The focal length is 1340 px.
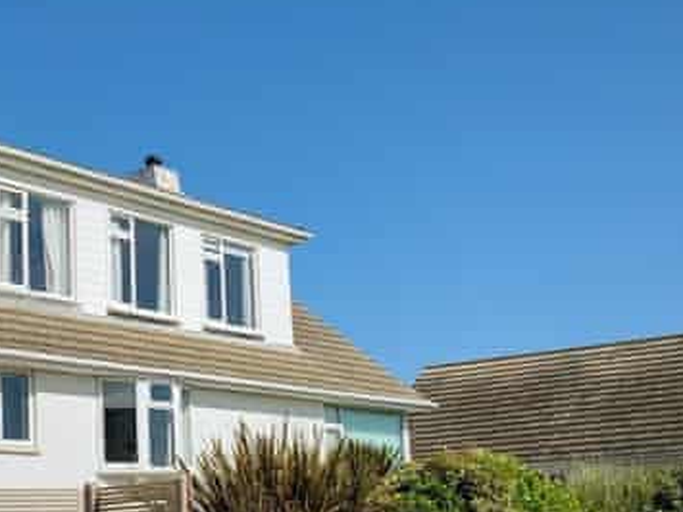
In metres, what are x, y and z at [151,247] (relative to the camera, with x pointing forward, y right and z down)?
(22.73, -3.25, -0.15)

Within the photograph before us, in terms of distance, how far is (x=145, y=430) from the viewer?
19.9m

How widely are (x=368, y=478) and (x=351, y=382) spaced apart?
8.15 meters

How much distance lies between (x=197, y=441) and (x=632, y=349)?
828 inches

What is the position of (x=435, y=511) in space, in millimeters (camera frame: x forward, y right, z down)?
(18369, 1263, 3457)

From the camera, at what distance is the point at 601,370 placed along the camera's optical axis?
128 ft

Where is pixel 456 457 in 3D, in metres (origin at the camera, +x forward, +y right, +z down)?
(19.50, 1.63, 2.89)

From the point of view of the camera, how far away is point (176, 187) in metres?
24.8

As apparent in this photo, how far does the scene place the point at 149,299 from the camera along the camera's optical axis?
22414 millimetres

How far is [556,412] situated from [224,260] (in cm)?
1623

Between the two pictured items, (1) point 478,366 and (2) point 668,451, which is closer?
(2) point 668,451

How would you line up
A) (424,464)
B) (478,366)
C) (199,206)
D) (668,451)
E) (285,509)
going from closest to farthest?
(285,509) < (424,464) < (199,206) < (668,451) < (478,366)

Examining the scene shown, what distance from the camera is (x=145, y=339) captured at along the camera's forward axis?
21.1 m

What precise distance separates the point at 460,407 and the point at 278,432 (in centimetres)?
1824

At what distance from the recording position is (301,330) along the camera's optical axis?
26575 mm

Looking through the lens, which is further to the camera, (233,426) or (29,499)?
(233,426)

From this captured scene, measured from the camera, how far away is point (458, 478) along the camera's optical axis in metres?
18.9

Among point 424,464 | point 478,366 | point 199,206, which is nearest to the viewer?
point 424,464

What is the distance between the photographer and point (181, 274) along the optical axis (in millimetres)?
22999

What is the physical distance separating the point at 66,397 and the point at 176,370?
227 centimetres

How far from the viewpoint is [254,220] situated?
24594 millimetres

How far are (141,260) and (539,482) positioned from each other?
743 cm

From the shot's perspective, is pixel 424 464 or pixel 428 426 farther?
pixel 428 426
